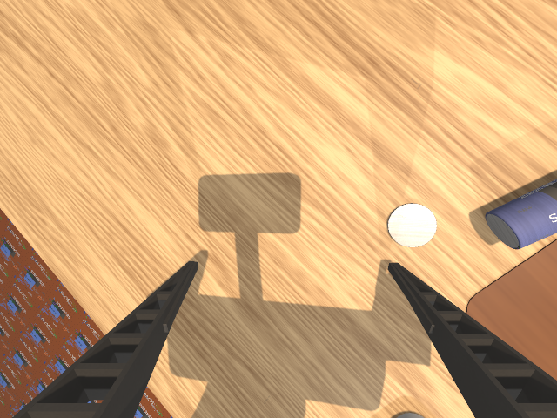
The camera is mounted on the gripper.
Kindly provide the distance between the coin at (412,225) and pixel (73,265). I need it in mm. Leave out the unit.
259
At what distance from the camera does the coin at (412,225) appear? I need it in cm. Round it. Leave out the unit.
14
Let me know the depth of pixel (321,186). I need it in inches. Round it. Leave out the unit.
6
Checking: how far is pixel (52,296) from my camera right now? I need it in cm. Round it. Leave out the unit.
122
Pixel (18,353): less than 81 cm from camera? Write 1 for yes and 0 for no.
0
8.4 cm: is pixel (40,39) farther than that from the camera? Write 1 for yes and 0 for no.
1
